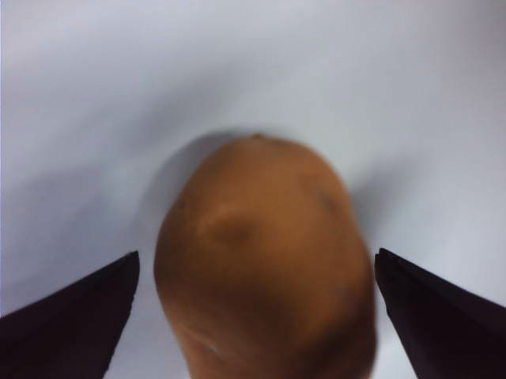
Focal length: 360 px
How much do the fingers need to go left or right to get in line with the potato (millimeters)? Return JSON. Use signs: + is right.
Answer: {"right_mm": 2}
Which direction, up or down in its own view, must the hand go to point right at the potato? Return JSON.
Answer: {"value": "up"}
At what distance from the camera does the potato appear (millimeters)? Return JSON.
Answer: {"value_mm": 111}
